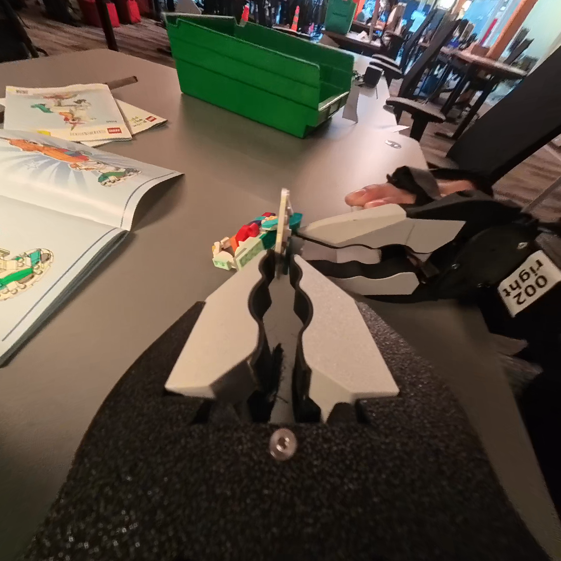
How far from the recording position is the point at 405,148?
0.49 metres

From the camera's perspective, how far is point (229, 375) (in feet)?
0.22

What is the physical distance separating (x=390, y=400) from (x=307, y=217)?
24.2 cm

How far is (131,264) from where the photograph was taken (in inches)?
7.66

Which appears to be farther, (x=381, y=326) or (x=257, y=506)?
(x=381, y=326)

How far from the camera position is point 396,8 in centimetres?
380.7

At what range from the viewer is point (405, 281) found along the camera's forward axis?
0.18 m

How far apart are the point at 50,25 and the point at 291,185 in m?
5.37

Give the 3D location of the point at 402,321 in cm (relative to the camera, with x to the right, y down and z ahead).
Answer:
(10.8, 3.6, 20.8)

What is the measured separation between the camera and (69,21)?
11.303 ft

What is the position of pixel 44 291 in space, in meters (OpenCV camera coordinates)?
(-0.161, 0.008, 0.161)

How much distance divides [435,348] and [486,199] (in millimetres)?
121

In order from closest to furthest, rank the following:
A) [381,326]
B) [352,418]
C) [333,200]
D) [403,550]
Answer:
[403,550], [352,418], [381,326], [333,200]

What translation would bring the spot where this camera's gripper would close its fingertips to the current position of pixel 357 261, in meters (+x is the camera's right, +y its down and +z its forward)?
(0.057, 0.001, 0.024)

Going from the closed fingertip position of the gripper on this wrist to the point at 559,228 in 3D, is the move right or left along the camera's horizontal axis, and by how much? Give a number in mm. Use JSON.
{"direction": "right", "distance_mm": 208}

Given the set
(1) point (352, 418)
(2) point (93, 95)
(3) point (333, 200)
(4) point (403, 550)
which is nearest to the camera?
(4) point (403, 550)

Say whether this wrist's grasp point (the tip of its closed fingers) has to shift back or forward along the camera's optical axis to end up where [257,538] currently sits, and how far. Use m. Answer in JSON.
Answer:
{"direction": "back", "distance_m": 0.114}

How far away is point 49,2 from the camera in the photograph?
331.0cm

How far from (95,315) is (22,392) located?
53mm

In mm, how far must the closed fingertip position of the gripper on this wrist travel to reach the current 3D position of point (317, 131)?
420

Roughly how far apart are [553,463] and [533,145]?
2.326 ft

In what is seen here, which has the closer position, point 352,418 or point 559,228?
point 352,418

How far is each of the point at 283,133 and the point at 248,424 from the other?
453 mm

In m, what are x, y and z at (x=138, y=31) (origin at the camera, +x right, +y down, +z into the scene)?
(-2.329, -4.094, 3.864)

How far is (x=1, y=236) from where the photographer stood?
0.584ft

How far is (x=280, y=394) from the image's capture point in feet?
0.50

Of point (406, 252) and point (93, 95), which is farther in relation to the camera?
point (93, 95)
